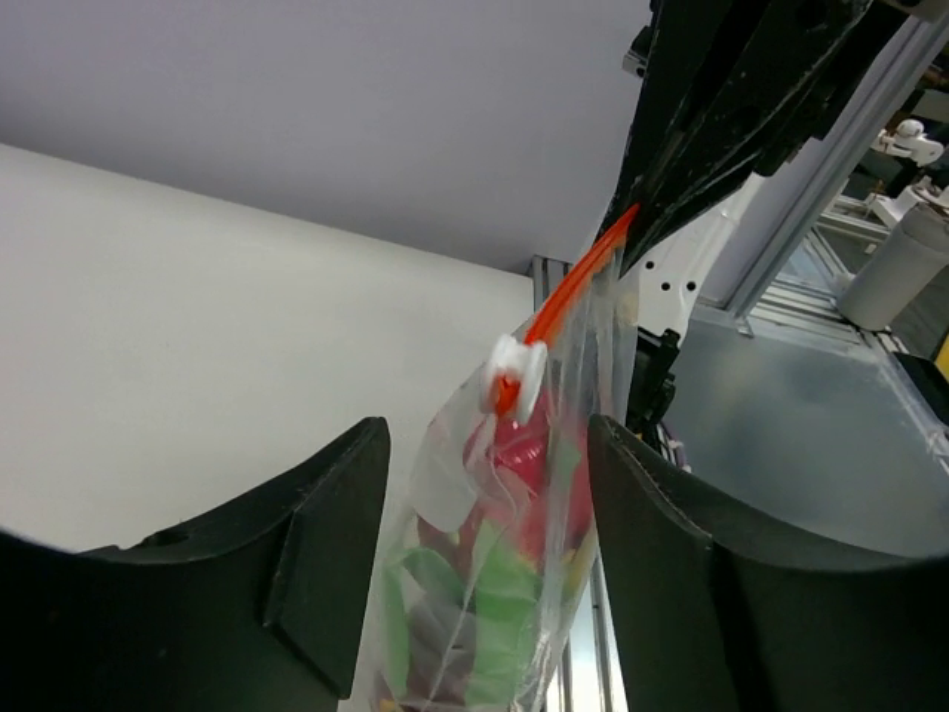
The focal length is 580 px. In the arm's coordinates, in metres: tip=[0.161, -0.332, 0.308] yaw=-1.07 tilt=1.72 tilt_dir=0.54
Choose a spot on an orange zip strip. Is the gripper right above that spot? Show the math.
Orange zip strip: pixel (565, 297)
Spot straight below the gripper: below the picture
Error right in the picture ≈ 0.018 m
Error up in the picture ≈ 0.035 m
Picture right, in the arm's axes = (cos(yaw), sin(yaw)) = (cos(-1.07), sin(-1.07)) = (0.480, -0.877)
Picture up, in the arm's axes = (-sin(yaw), cos(yaw)) = (0.877, 0.480)
Move = error right * picture right + error up * picture up = 0.018 * (0.480, -0.877) + 0.035 * (0.877, 0.480) = (0.039, 0.001) m
New position = tip + move = (0.161, -0.332) + (0.039, 0.001) = (0.200, -0.331) m
Length of the move = sqrt(0.039^2 + 0.001^2) = 0.039 m
Lined up (within 0.02 m)? 0.039 >= 0.02, so no
